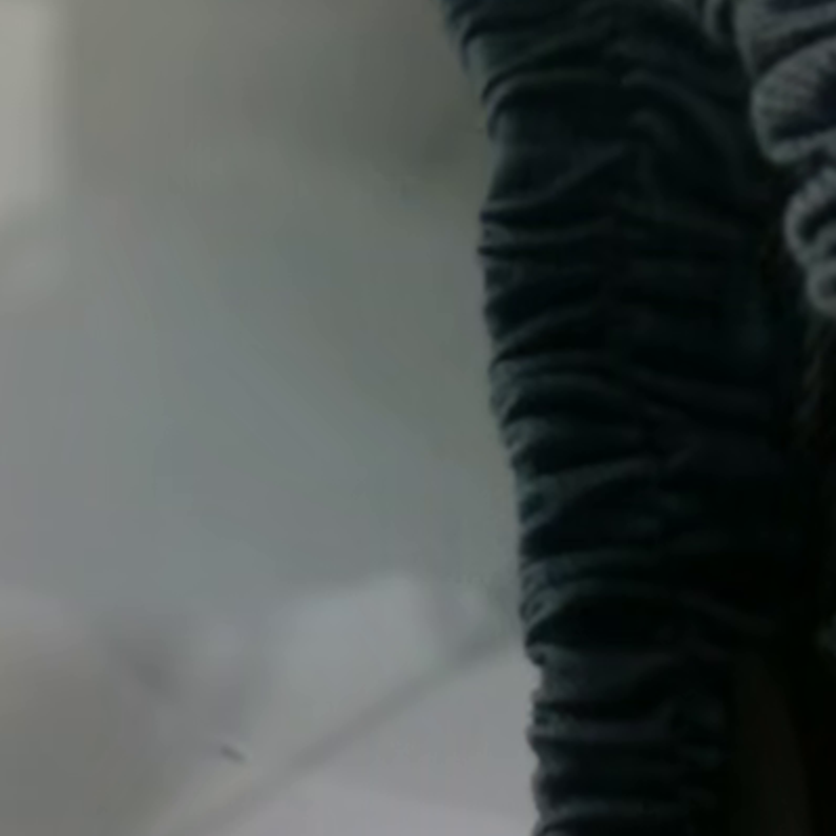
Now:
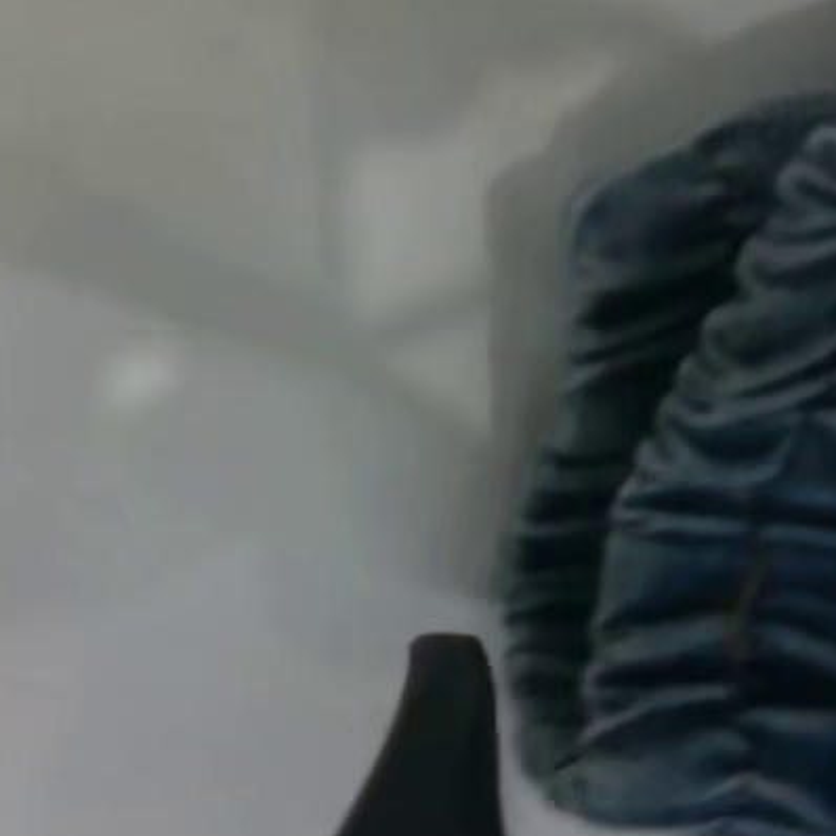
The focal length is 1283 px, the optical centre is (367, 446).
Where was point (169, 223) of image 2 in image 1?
out of view
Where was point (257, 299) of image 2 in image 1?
out of view
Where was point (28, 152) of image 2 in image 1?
out of view
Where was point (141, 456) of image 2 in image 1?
out of view
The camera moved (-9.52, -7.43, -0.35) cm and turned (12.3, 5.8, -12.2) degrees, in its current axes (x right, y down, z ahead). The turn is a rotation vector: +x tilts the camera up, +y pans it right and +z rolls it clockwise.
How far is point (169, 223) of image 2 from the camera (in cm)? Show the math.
In image 1: out of view, so can't triangulate
Depth by eye ≈ 17.1 cm
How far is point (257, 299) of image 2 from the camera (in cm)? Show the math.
In image 1: out of view, so can't triangulate
Depth by eye ≈ 17.6 cm
